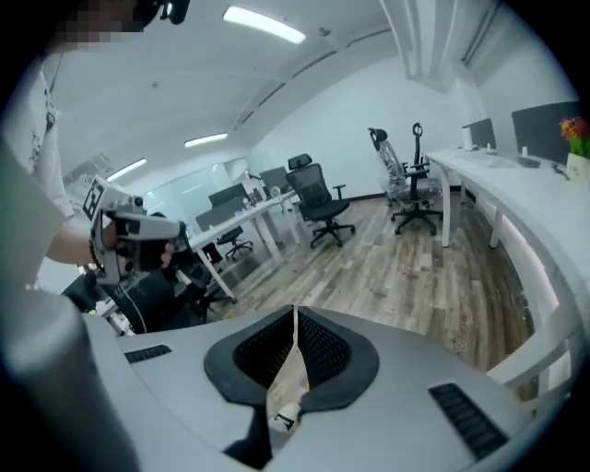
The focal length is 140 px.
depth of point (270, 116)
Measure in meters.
3.09m

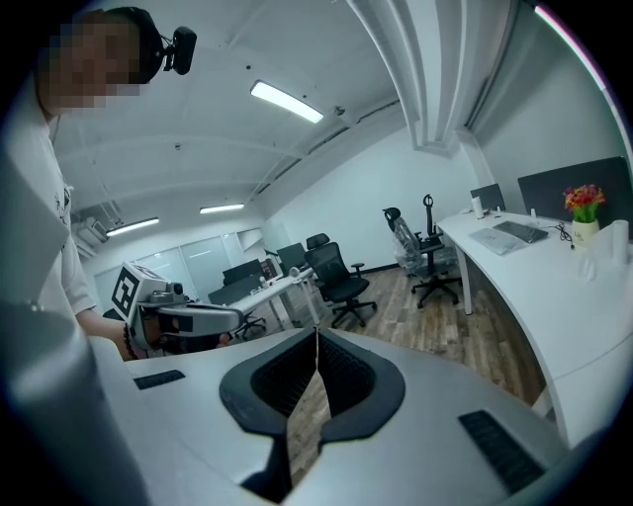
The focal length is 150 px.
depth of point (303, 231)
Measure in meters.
4.10m

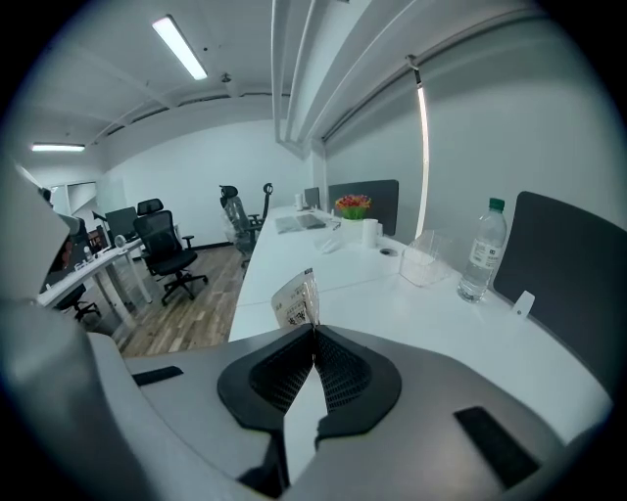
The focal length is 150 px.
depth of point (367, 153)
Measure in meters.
1.07m

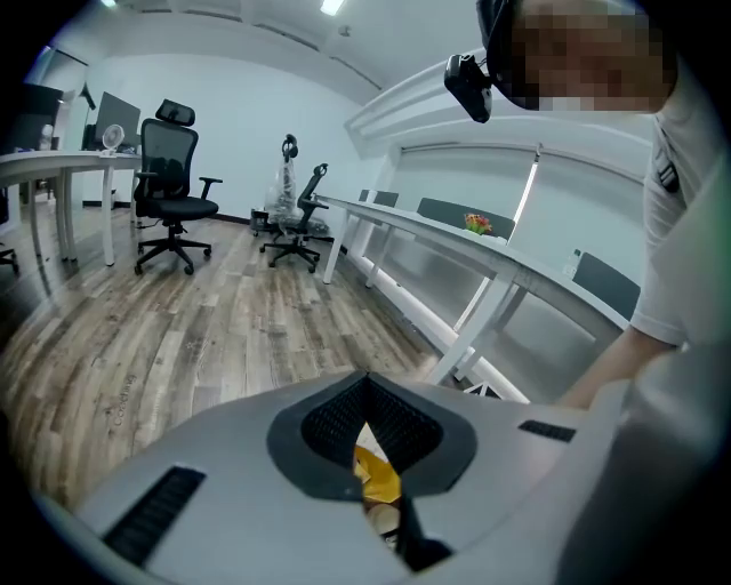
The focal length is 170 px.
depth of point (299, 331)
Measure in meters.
0.90m

